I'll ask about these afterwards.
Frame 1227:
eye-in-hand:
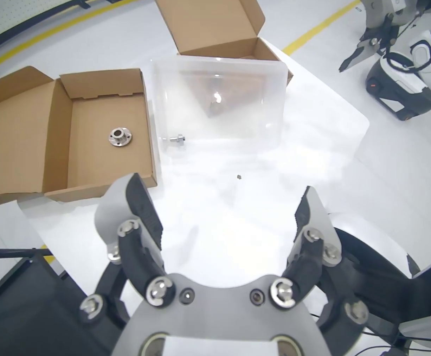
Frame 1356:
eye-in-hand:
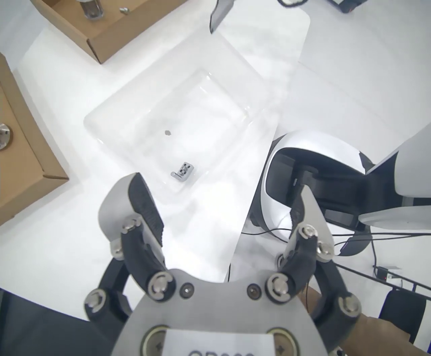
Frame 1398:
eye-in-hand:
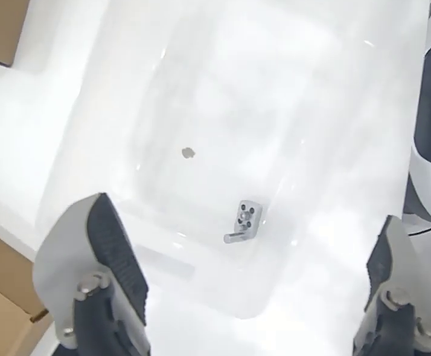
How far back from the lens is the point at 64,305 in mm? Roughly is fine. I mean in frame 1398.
about 84 millimeters
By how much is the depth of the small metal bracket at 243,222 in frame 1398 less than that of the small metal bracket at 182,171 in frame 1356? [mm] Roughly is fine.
51 millimeters
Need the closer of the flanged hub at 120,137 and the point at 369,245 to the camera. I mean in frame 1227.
the flanged hub at 120,137
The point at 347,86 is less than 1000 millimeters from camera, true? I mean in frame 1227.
nope
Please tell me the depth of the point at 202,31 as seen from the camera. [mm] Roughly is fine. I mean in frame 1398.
about 305 millimeters
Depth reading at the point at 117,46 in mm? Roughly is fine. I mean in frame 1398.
about 311 millimeters
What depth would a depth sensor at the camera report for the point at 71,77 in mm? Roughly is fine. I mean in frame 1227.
about 411 millimeters
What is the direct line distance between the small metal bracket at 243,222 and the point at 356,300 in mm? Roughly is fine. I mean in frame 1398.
about 169 millimeters
